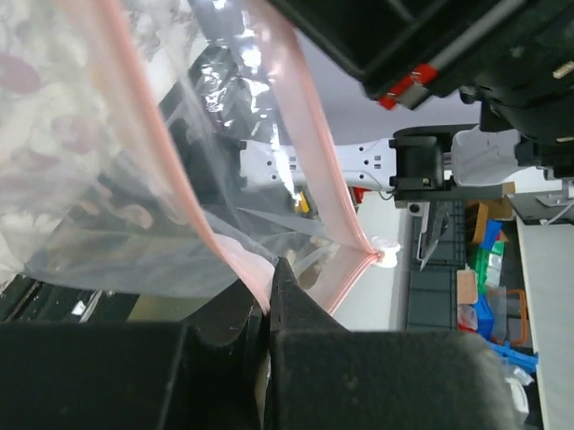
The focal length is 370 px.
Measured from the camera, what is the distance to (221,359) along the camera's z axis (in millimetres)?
44

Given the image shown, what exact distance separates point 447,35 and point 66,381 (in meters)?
0.124

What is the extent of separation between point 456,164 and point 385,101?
0.330 meters

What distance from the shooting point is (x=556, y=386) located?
6.666 feet

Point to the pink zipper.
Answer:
(314,149)

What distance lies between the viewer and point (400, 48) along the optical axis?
0.382 ft

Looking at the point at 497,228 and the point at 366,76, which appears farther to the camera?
the point at 497,228

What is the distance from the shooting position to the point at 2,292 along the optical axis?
349mm

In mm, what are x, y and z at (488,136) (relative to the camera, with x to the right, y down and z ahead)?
(183, -71, 330)

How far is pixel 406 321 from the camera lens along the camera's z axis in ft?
7.429

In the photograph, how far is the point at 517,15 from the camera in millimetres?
106

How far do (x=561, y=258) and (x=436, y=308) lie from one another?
981mm

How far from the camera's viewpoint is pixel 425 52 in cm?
11.3

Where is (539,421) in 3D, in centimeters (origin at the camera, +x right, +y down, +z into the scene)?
(136.8, 111.9, 195.4)

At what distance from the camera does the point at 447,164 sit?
44.7 centimetres

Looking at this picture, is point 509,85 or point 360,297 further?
point 360,297

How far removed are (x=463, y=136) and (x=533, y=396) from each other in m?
2.283

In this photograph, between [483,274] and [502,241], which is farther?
[502,241]
